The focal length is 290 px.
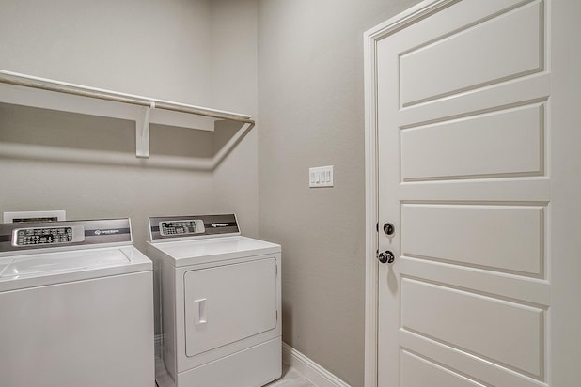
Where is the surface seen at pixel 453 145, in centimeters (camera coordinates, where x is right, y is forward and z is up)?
(69, 124, 20)

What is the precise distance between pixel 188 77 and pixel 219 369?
2.20m

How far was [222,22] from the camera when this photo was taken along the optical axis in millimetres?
2545

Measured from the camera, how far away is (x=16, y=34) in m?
1.82

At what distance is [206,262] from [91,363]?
639 mm

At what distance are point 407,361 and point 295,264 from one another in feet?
2.97

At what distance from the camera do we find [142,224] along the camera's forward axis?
225 centimetres

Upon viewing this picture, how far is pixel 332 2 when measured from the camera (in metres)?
1.77

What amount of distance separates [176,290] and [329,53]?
161 centimetres

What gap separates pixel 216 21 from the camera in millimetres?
2569

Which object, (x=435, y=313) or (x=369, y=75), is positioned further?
(x=369, y=75)

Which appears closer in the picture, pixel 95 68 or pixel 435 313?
pixel 435 313

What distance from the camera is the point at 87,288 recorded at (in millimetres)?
1309

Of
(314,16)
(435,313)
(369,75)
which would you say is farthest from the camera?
(314,16)

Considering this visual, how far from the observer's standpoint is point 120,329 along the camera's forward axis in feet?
4.51

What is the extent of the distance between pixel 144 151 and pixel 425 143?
195 centimetres

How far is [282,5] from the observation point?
2.16 meters

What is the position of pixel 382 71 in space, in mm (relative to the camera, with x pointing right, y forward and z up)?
(469, 1500, 623)

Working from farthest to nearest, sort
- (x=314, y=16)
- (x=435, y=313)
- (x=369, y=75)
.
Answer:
(x=314, y=16), (x=369, y=75), (x=435, y=313)

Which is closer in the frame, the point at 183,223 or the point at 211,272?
the point at 211,272

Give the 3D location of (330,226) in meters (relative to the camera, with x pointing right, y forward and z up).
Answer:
(0.25, 1.81, -0.21)

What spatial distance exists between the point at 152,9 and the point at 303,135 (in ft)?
5.23

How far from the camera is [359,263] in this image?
1.64 meters
